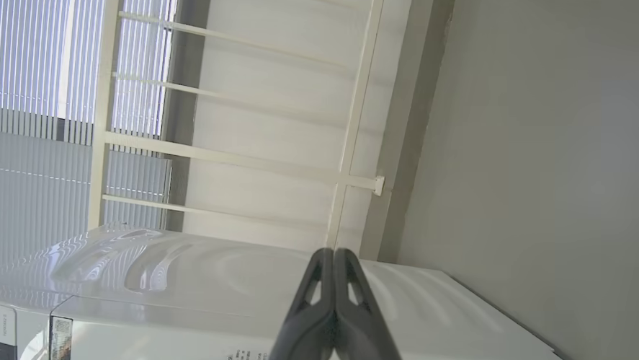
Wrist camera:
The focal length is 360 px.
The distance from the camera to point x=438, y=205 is 95 centimeters.
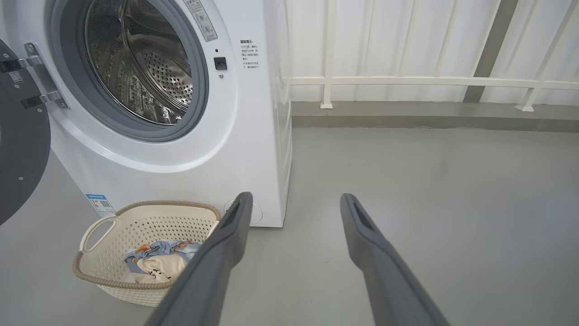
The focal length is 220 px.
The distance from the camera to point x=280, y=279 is 53 centimeters.
